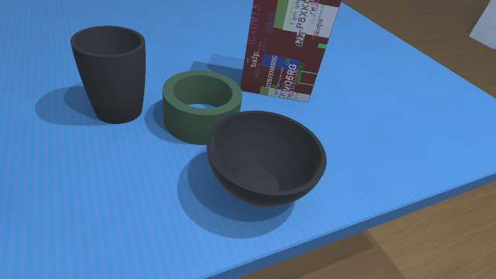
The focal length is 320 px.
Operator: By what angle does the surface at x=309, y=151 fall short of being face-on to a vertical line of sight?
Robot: 72°.
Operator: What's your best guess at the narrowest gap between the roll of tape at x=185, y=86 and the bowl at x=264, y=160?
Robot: 0.8in.
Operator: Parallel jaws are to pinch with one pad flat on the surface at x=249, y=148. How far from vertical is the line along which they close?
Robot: 52°.
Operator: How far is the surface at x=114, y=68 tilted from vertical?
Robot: 2°.
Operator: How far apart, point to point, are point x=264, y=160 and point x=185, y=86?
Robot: 6.0in.
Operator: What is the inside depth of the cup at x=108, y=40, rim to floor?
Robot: 3.8in.
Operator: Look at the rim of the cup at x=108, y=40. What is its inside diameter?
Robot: 2.8in.
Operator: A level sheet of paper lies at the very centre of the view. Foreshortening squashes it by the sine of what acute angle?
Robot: 41°.
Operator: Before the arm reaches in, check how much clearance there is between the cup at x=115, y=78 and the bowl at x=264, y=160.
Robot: 4.6in.
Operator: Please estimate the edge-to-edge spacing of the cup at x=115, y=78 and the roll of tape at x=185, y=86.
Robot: 0.9in.
